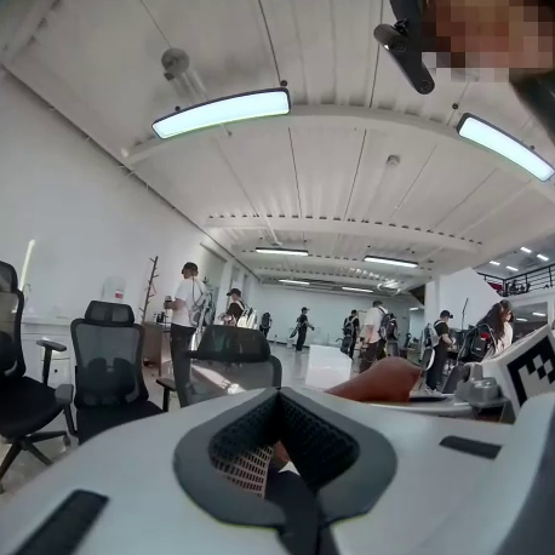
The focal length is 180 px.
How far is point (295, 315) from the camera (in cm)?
491.1
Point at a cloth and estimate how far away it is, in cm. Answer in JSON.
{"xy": [192, 291], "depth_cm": 215.1}
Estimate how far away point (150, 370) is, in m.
2.465
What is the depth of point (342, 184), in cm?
210.6
